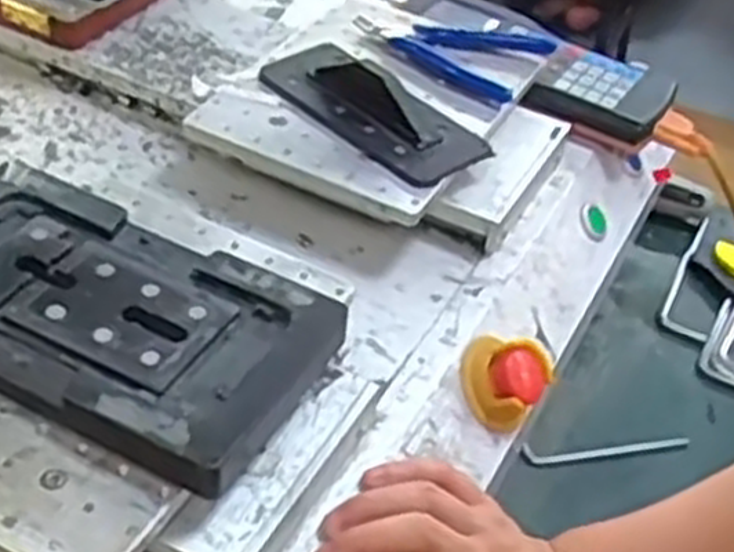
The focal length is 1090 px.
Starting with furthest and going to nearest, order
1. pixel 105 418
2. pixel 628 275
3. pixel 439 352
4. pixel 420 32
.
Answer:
pixel 628 275, pixel 420 32, pixel 439 352, pixel 105 418

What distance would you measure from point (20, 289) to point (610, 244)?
0.38m

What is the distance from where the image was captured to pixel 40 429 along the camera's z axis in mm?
445

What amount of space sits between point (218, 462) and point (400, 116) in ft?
0.90

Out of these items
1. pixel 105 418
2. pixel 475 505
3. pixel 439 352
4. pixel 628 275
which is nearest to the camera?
pixel 105 418

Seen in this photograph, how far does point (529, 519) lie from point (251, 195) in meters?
0.26

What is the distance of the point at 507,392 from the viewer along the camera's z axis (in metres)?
0.56

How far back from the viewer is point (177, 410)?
437 millimetres

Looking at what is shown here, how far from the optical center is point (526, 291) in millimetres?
616

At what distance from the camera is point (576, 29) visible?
2353 mm

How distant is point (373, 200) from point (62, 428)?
0.22m

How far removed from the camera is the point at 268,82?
2.146 ft

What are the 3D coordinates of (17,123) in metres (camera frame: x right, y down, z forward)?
(-0.214, -0.093, 0.670)

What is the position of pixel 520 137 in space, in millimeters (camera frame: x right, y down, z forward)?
(94, -84, 659)

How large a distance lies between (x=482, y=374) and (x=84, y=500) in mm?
222

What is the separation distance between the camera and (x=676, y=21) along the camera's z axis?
2467mm

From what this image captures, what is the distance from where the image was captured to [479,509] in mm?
503

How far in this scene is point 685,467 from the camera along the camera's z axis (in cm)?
67.9

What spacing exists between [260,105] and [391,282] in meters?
0.14

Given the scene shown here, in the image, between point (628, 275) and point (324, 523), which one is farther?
point (628, 275)

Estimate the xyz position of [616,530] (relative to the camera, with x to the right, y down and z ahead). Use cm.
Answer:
(11.9, 12.2, 52.1)

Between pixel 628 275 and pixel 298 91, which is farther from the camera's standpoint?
pixel 628 275
